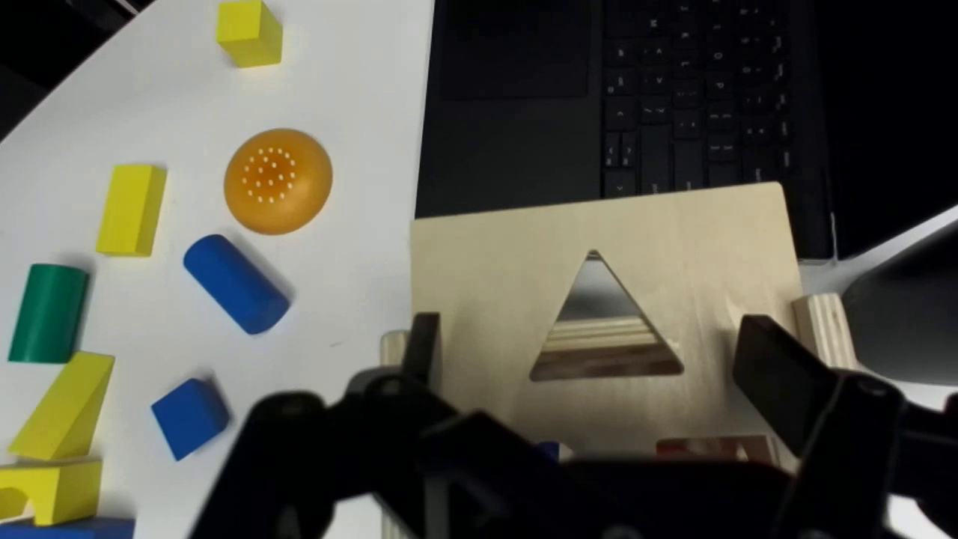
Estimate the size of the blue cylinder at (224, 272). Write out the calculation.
Physical size ≈ 6.6 cm
Edges: (196, 242), (274, 324)
Apparent size = √((274 − 196)² + (324 − 242)²) = 113 px
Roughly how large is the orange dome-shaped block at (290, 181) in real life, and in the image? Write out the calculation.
Physical size ≈ 6.7 cm
Edges: (224, 181), (331, 181)
Apparent size = 331 − 224 = 107 px
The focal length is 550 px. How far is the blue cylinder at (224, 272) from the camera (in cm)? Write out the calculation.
Depth = focal length × physical size / apparent size = 550 × 6.6 / 113 = 32.1 cm
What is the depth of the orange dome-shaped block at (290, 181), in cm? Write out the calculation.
Depth = focal length × physical size / apparent size = 550 × 6.7 / 107 = 34.4 cm
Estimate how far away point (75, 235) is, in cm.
37.3
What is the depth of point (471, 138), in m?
0.334
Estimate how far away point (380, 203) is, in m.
0.343
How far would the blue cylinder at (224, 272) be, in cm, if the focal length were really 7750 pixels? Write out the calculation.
Depth = focal length × physical size / apparent size = 7750 × 6.6 / 113 = 452.7 cm
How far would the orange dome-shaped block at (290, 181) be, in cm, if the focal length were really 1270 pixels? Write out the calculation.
Depth = focal length × physical size / apparent size = 1270 × 6.7 / 107 = 79.5 cm
